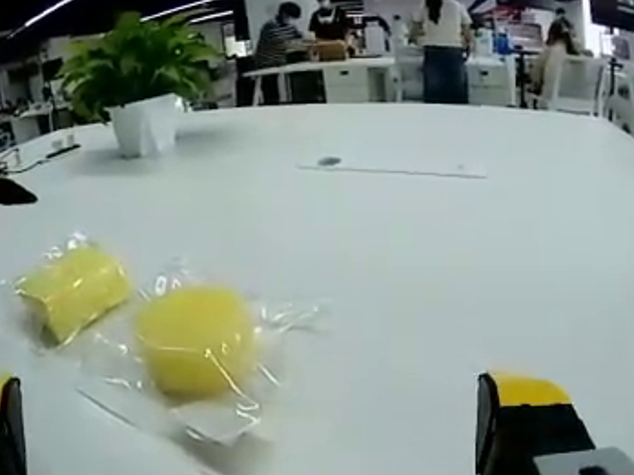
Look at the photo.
**How far off is the potted plant seen at 143,75 from whoever took this picture? Roughly is fine.**
68 cm

**How far from the round block seen at 195,337 is the spot at 463,39? Roughly is fine.**
288 cm

**How far is the potted plant seen at 143,75 away from the rectangular block seen at 75,284? Roughly is fine.**
58 cm

**Between the rectangular block seen at 75,284 and the spot at 234,0, which is further from where the shot was taken?**
the spot at 234,0

**How far off is the wide white counter seen at 540,257 from whoever took this picture? Roughly is fine.**
33 cm

